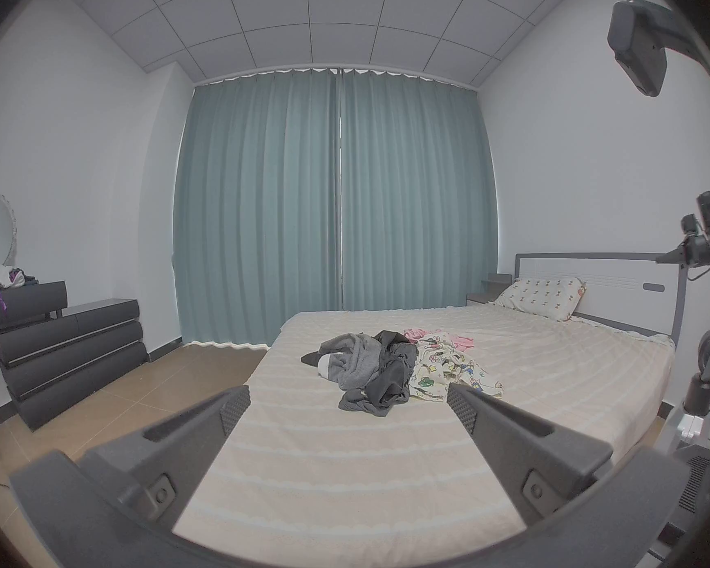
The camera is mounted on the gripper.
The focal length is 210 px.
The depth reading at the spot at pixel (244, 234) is one hundred seventy-three centimetres.
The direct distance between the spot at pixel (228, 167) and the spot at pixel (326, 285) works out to one hundred forty-six centimetres.
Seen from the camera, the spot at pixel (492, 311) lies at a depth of one hundred thirty-nine centimetres.
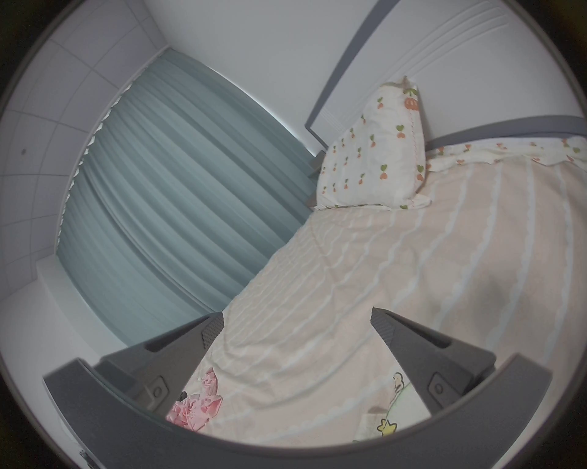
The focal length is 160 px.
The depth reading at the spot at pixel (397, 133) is thirty-three centimetres.
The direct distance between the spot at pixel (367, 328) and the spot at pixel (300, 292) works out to twenty-seven centimetres.
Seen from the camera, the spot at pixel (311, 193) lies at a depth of one hundred thirty-seven centimetres.
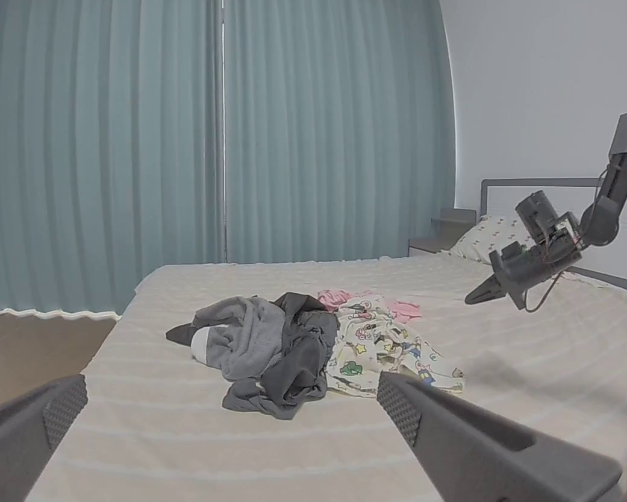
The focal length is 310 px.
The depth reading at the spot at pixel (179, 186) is one hundred sixty-five centimetres.
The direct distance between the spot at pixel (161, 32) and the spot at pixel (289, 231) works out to one hundred forty-six centimetres.
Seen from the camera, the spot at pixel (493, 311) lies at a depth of ninety-six centimetres.
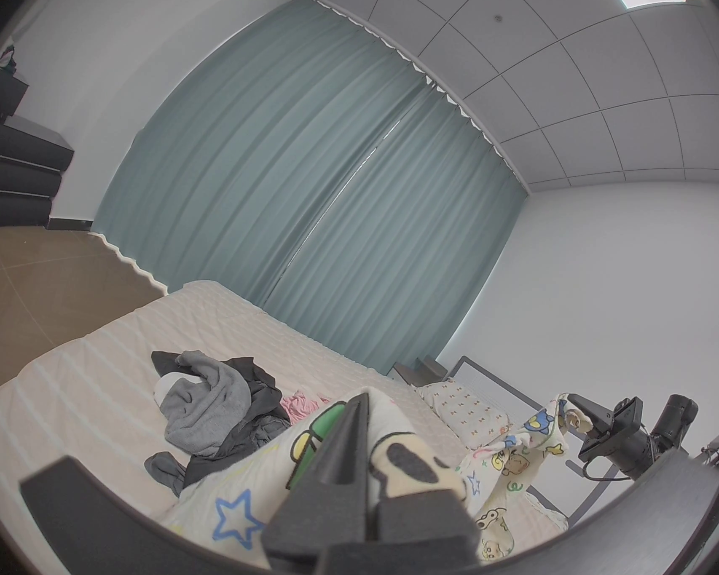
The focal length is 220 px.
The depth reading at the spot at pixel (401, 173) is one hundred sixty-three centimetres.
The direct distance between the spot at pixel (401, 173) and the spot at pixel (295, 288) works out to one hundred twenty-four centimetres.
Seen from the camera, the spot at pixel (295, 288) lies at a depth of one hundred fifty-eight centimetres.
